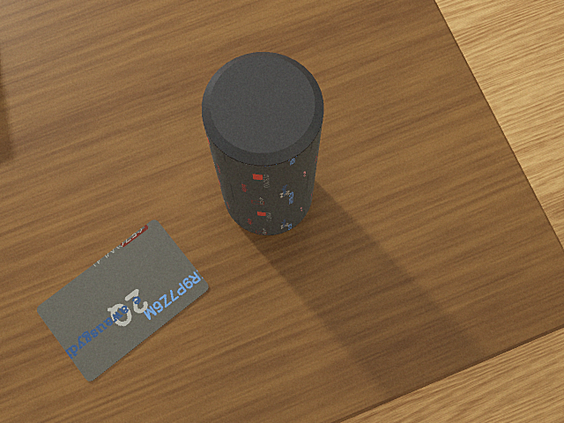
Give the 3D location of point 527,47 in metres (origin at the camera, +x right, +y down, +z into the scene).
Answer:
(0.418, -0.280, 1.275)

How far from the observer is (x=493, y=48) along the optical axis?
4.181ft

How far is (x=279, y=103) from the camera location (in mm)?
319

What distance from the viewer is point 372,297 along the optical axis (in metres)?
0.43

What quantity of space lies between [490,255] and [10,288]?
28.1 centimetres

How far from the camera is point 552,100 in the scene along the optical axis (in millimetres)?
1249

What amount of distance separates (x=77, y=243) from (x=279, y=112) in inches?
7.15

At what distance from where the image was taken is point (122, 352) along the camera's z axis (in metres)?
0.42

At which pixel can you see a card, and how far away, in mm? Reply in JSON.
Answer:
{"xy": [122, 300], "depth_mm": 431}

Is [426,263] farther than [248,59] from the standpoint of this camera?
Yes

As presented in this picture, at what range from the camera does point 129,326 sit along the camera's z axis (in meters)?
0.43

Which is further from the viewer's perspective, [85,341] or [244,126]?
[85,341]

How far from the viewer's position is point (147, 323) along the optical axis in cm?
42.7

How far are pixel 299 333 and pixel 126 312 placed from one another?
0.327 feet

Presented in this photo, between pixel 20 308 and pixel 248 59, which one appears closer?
pixel 248 59

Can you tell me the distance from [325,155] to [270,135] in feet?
0.47

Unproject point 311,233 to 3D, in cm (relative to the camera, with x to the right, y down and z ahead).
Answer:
(1.7, 1.3, 44.2)

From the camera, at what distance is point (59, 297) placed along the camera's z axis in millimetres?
431
